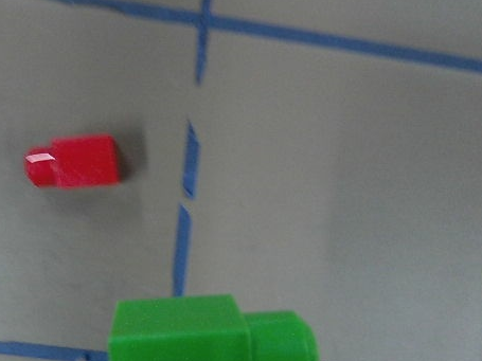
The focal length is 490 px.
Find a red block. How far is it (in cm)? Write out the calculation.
Location: (77, 161)
Opposite edges: (24, 166), (116, 158)
Apparent size = √((116 − 24)² + (166 − 158)²) = 92 px
Real size ≈ 5.8 cm
Distance from the camera = focal length × real size / apparent size = 490 × 5.8 / 92 = 30.9 cm
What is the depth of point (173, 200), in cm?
34.4
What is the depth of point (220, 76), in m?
0.34
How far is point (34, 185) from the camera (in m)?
0.34
